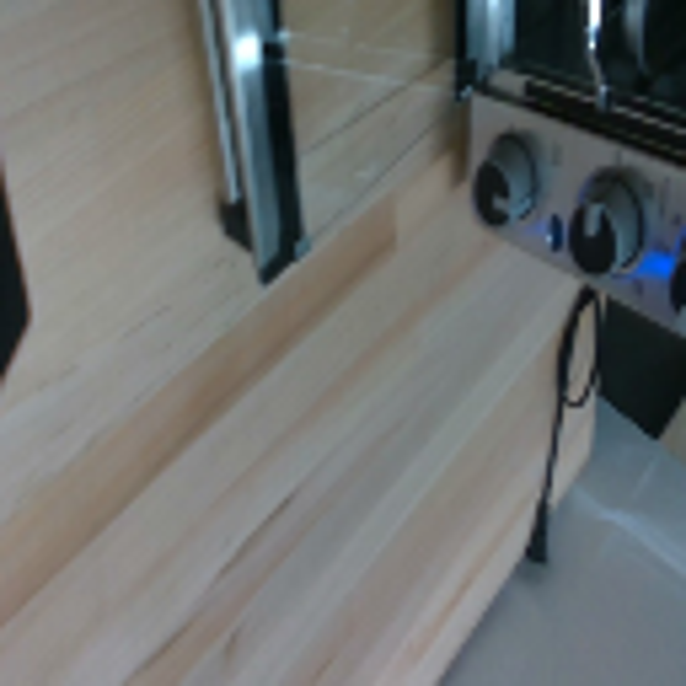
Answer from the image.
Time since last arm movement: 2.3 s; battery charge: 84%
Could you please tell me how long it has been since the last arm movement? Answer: 2.3 s
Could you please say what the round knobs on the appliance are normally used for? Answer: Adjusting the appliance's settings
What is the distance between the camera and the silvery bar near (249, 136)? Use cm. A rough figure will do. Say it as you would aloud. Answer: twenty-nine centimetres
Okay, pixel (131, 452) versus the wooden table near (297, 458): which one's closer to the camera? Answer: pixel (131, 452)
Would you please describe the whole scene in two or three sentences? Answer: A pale wooden surface with visible grain fills much of the view, with a metal and black strip standing near its back. At the upper right is part of an appliance with a silvery control panel, round knobs and glowing lights. A black cord hangs down over the edge of the wood, above a smooth grey surface.
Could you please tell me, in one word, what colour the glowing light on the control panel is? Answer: Blue
